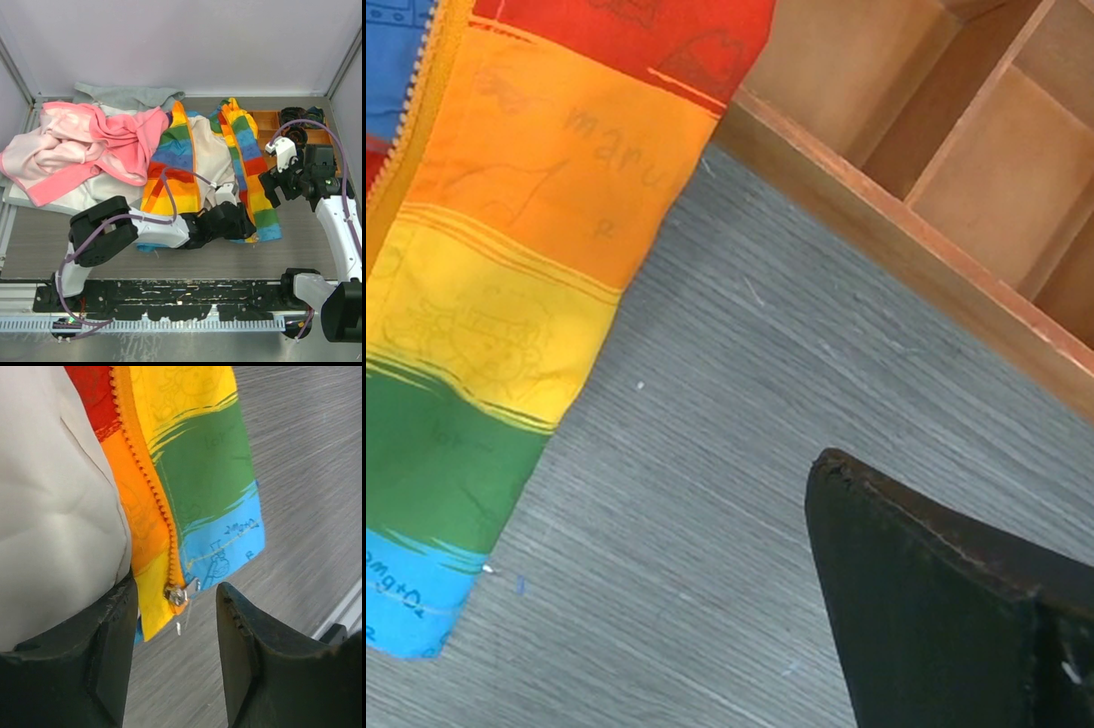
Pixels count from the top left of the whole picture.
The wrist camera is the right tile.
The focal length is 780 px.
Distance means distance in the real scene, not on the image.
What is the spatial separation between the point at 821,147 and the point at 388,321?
142mm

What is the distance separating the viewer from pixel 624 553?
0.948ft

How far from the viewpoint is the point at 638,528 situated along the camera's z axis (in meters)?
0.289

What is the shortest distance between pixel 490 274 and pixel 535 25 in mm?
70

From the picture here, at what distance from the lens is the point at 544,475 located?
0.904 feet

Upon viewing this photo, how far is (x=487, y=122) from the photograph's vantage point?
0.202 m

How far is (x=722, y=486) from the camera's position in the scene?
0.297 metres

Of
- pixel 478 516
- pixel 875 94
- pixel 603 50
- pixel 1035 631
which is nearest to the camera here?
pixel 1035 631

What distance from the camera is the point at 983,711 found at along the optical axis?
0.293ft

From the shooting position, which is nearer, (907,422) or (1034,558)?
(1034,558)

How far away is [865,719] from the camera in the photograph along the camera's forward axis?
0.124m

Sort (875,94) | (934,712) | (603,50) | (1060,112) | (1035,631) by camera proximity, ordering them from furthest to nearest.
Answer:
(1060,112) → (875,94) → (603,50) → (934,712) → (1035,631)

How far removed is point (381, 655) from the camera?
0.266 m

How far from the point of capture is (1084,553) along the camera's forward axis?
0.349 metres

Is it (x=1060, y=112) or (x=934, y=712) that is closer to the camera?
(x=934, y=712)

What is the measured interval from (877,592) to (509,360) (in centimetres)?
15.2

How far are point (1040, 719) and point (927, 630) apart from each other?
0.077 feet

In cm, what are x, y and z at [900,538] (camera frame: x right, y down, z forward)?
(2.2, 2.3, 10.9)

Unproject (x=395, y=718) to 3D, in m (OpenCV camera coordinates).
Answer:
(-0.124, 0.133, 0.271)

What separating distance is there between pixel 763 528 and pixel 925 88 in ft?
0.555

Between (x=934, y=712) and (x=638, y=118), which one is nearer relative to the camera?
(x=934, y=712)

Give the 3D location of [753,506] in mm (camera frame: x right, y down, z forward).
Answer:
(8, 54, 302)

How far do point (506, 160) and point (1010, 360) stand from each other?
0.207 metres
